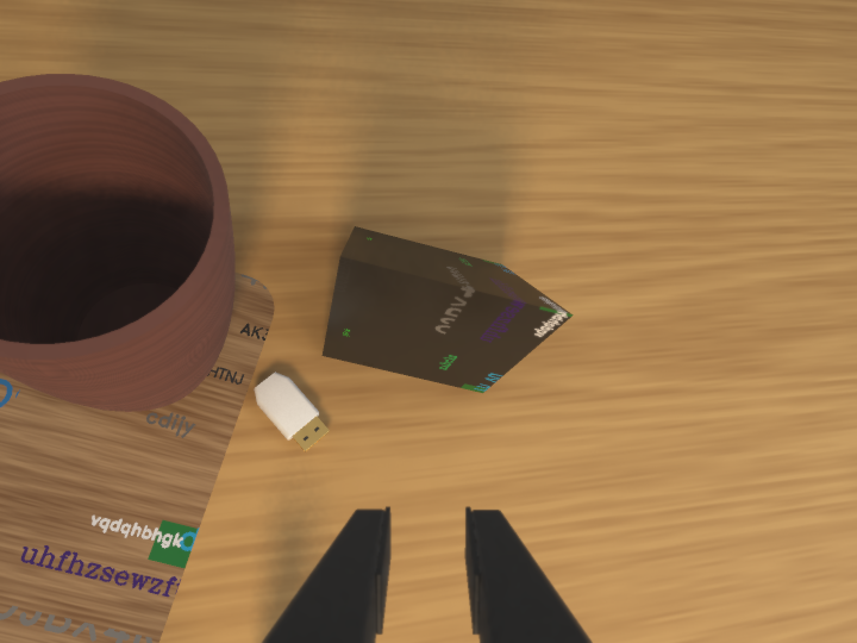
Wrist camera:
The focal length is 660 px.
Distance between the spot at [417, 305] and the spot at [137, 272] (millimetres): 138
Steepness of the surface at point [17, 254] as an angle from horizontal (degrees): 84
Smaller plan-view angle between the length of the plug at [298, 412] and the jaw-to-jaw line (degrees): 46
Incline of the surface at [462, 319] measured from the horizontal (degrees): 90
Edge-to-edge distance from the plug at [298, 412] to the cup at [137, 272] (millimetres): 20
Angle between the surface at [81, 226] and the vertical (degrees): 8
